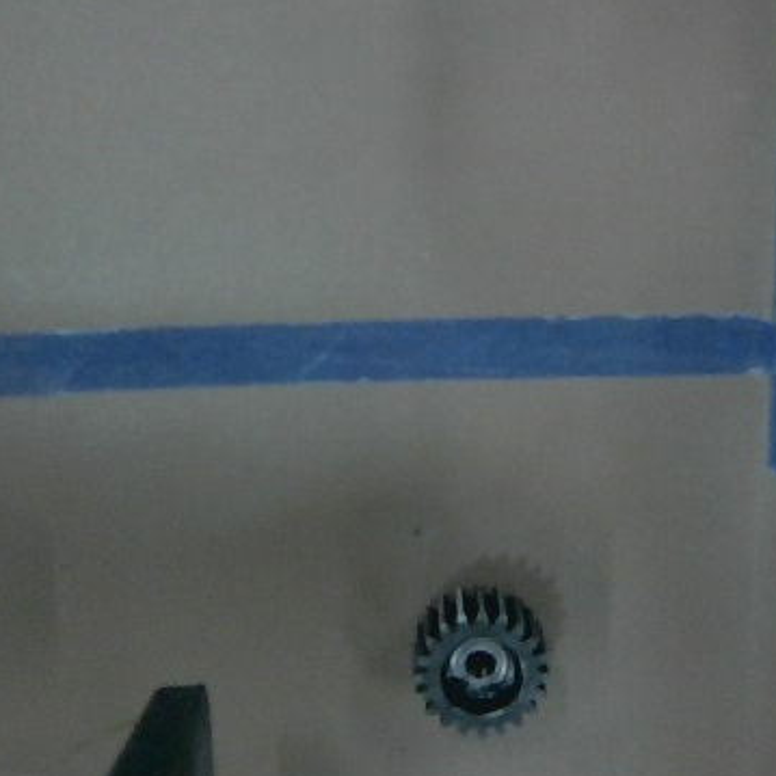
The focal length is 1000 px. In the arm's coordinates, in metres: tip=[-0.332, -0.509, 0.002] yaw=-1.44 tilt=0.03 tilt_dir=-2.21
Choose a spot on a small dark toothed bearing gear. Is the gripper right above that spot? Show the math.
Small dark toothed bearing gear: pixel (480, 664)
Going straight down, the gripper lands at: (506, 688)
Error right in the image: about -0.005 m
Error up in the image: about 0.004 m
Image right, in the arm's axes = (cos(yaw), sin(yaw)) = (cos(-1.44), sin(-1.44)) = (0.130, -0.991)
Image up, in the arm's axes = (-sin(yaw), cos(yaw)) = (0.991, 0.130)
Move = error right * image right + error up * image up = -0.005 * (0.130, -0.991) + 0.004 * (0.991, 0.130) = (0.003, 0.005) m
New position = tip + move = (-0.332, -0.509) + (0.003, 0.005) = (-0.329, -0.504) m
Distance to move = sqrt(0.003^2 + 0.005^2) = 0.006 m
Lined up (within 0.02 m)? 0.006 < 0.02, so yes
